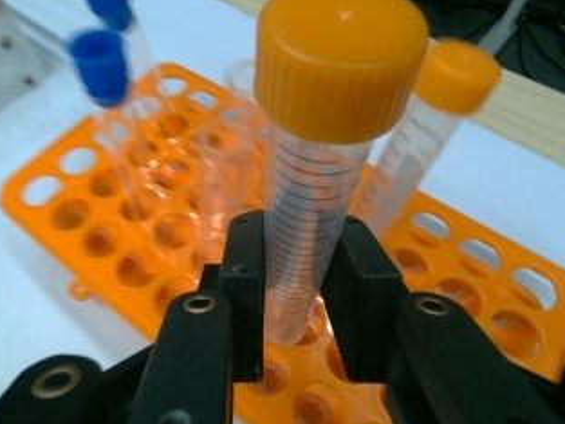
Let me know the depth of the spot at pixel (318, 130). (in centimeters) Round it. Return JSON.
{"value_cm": 5}
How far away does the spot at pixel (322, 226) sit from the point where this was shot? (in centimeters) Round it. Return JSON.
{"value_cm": 7}
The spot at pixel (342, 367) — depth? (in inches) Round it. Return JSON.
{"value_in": 6}
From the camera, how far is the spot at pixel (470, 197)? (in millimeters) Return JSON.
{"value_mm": 242}
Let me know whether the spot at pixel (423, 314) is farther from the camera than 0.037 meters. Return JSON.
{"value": true}
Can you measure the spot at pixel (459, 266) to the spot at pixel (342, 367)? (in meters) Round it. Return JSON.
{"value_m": 0.07}
